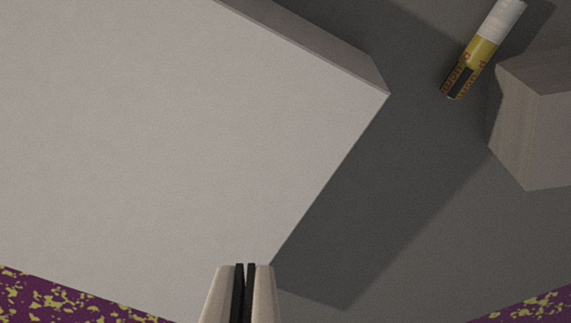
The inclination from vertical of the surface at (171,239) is 90 degrees.
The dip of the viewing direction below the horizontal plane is 59 degrees.
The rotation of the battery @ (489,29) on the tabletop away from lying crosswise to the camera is 67 degrees.
